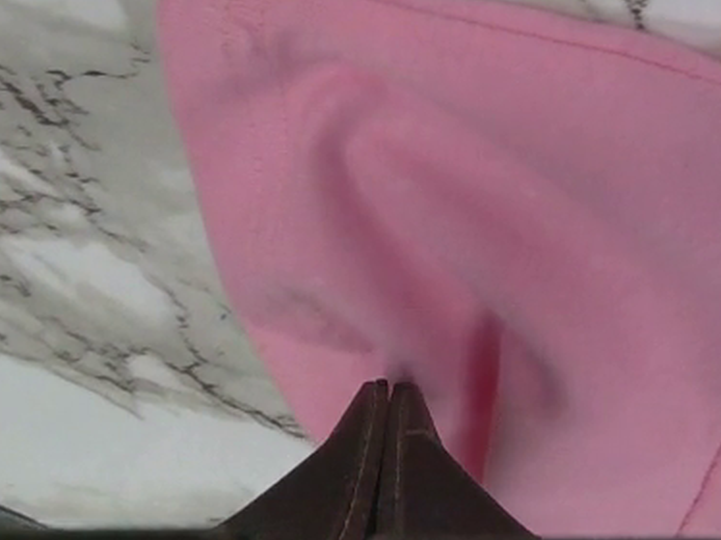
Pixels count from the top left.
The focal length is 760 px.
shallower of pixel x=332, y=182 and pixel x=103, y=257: pixel x=332, y=182
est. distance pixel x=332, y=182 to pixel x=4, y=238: 8.7 centimeters
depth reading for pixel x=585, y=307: 14.2 centimeters
